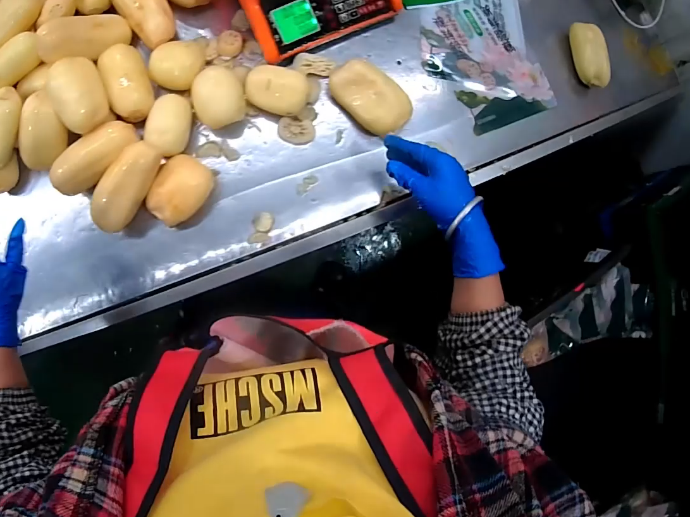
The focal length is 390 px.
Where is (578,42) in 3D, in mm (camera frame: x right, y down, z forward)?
(473, -384, 558)

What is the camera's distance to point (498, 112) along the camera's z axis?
1.892ft

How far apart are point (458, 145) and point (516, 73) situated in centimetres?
18.7

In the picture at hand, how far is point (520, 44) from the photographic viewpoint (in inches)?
22.49

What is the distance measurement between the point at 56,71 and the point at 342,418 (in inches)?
21.21

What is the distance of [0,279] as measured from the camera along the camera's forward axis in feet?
0.984

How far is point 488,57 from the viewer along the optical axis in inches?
22.24

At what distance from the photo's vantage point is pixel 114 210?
1.483ft

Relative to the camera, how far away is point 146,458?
169 millimetres

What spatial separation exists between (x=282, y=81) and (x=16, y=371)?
0.497m

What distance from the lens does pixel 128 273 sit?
52.3 centimetres

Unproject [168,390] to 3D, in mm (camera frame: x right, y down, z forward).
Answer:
(-97, 77, 196)

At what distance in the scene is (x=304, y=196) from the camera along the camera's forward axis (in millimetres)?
541

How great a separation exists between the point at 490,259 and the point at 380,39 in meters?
0.383

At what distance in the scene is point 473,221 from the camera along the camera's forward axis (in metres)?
0.392

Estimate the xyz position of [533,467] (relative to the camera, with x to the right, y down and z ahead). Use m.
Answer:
(0.126, 0.127, 0.198)
